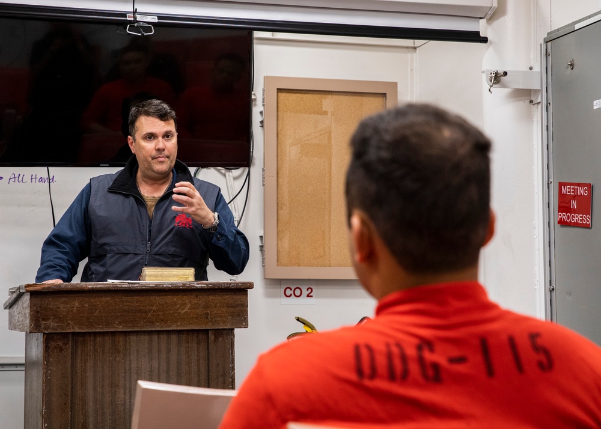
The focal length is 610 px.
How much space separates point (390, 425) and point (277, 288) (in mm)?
3167

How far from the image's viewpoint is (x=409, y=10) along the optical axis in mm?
3139

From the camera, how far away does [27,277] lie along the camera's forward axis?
136 inches

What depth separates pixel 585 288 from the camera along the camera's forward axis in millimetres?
2670

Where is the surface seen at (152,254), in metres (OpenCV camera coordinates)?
(-0.67, 0.18, 2.79)

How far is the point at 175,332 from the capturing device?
2.05 m

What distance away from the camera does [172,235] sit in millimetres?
2824

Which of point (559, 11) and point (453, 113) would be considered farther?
point (559, 11)

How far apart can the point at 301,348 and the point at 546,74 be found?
8.88ft

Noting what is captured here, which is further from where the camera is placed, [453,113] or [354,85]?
[354,85]

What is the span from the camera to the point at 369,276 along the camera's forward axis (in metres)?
0.70

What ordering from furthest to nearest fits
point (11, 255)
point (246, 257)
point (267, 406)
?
point (11, 255) > point (246, 257) > point (267, 406)

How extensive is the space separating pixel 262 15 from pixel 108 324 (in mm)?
1762

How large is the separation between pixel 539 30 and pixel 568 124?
56 centimetres

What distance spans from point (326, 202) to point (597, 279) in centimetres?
171

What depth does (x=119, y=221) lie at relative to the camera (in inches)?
112

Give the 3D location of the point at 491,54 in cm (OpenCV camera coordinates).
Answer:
(100, -84, 323)

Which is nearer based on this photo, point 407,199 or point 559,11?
point 407,199

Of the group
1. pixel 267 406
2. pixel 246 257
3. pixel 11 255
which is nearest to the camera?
pixel 267 406

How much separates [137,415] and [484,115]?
2.82m

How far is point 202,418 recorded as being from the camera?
1.08m

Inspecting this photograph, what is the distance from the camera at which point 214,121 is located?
3691 mm

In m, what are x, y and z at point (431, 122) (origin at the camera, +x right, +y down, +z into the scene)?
(0.14, -0.10, 0.65)
